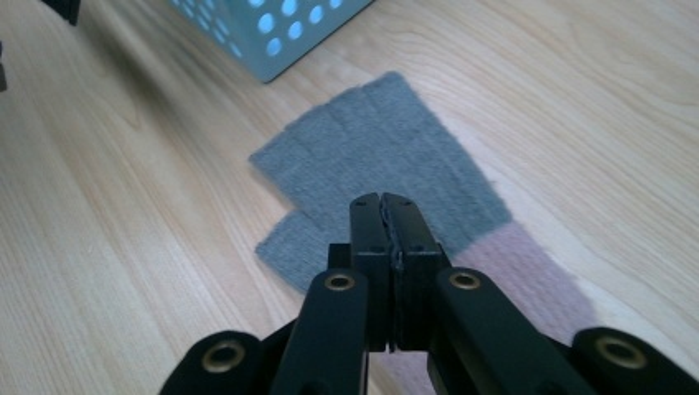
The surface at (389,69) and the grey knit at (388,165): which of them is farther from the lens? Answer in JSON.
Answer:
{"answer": "surface at (389,69)"}
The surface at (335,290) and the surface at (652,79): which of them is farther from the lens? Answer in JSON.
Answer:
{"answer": "surface at (652,79)"}
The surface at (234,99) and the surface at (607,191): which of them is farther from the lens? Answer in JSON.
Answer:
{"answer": "surface at (234,99)"}
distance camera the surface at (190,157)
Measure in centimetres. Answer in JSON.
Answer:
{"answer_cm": 19.2}
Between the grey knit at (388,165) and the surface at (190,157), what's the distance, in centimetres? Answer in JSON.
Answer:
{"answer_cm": 10.6}
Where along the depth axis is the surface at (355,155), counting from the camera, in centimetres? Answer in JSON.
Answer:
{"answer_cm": 18.0}
